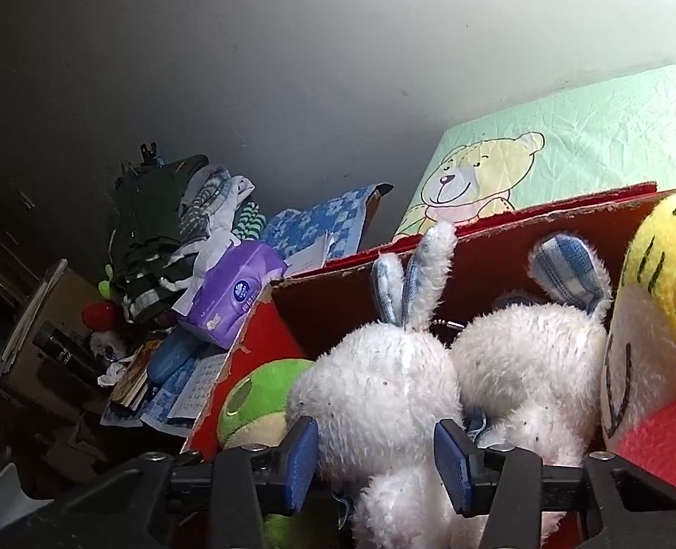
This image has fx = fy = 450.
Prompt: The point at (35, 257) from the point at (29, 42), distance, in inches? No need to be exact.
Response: The actual distance between the point at (35, 257) and the point at (29, 42) is close to 52 inches.

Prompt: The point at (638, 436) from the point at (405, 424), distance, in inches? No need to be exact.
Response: The actual distance between the point at (638, 436) and the point at (405, 424) is close to 3 inches.

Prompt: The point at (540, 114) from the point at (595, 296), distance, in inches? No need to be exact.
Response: The actual distance between the point at (540, 114) and the point at (595, 296) is close to 16 inches.

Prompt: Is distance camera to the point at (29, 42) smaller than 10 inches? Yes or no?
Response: No.

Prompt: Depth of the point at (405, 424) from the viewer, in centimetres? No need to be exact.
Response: The camera is separated from the point at (405, 424) by 15 centimetres.

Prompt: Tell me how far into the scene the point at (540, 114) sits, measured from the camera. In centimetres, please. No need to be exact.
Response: The point at (540, 114) lies at roughly 50 centimetres from the camera.

